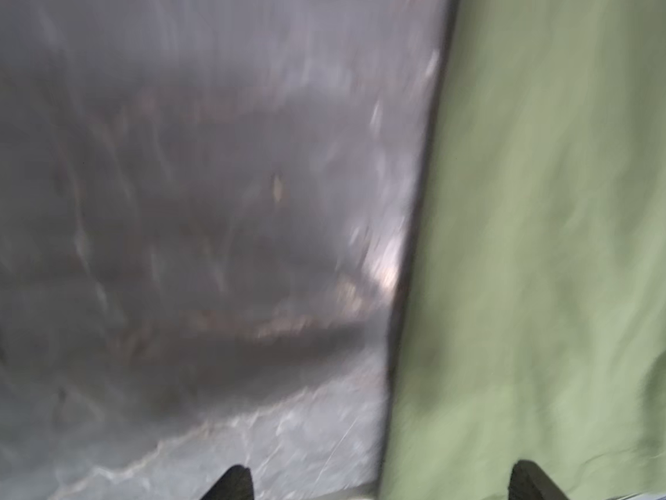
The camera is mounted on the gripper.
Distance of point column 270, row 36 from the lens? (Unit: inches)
Roughly 3.8 inches from the viewpoint.
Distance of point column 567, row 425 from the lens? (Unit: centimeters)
13.2 centimeters from the camera.
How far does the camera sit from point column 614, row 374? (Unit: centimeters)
I'd say 13.3 centimeters.
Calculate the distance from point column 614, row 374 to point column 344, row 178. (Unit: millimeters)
About 123 millimeters apart.
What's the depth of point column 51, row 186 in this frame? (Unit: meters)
Close to 0.096 meters.
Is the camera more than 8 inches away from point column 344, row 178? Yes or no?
No.
